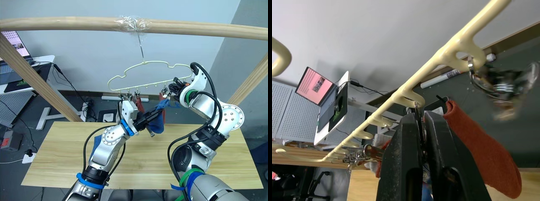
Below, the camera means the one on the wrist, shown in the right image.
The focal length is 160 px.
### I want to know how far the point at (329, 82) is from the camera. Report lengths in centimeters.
roughly 109.8cm

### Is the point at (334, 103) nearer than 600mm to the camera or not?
nope

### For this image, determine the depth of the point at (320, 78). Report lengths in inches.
roughly 42.7in

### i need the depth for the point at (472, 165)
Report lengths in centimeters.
roughly 6.4cm

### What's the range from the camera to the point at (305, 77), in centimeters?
roughly 108.2cm

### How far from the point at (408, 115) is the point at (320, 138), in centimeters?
roughly 115.7cm

